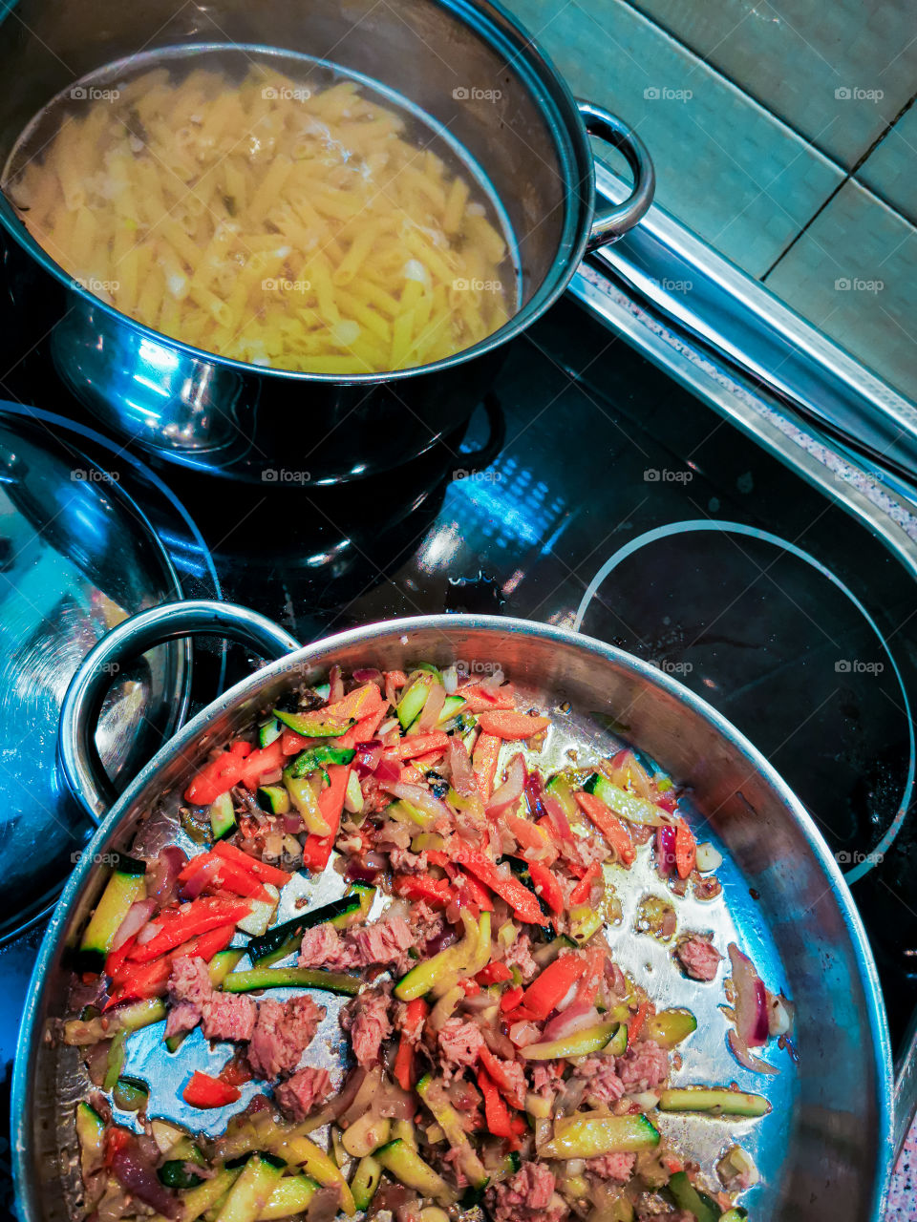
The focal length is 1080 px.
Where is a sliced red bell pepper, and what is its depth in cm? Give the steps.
Position in the image: (188, 924)
Edge pixels: (127, 957), (245, 899)
Size in the image = sqrt((245 - 127)^2 + (957 - 899)^2) = 131 px
True size ≈ 4.4 cm
Depth = focal length * true size / size in the image = 1080 * 4.4 / 131 = 36.3 cm
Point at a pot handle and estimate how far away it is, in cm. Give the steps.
Position in the image: (131, 648)
Edge pixels: (57, 755), (231, 603)
Size in the image = sqrt((231 - 57)^2 + (755 - 603)^2) = 231 px
True size ≈ 7.4 cm
Depth = focal length * true size / size in the image = 1080 * 7.4 / 231 = 34.6 cm
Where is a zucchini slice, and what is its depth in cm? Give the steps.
Position in the image: (291, 980)
Edge pixels: (225, 979), (362, 981)
Size in the image = sqrt((362 - 225)^2 + (981 - 979)^2) = 137 px
True size ≈ 4.6 cm
Depth = focal length * true size / size in the image = 1080 * 4.6 / 137 = 36.3 cm
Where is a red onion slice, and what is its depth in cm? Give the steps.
Position in the image: (749, 1000)
Edge pixels: (734, 942), (757, 1047)
Size in the image = sqrt((757 - 734)^2 + (1047 - 942)^2) = 107 px
True size ≈ 3.9 cm
Depth = focal length * true size / size in the image = 1080 * 3.9 / 107 = 39.4 cm
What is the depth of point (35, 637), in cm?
40.4
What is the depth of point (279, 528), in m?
0.43
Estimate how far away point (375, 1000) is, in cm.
36.4
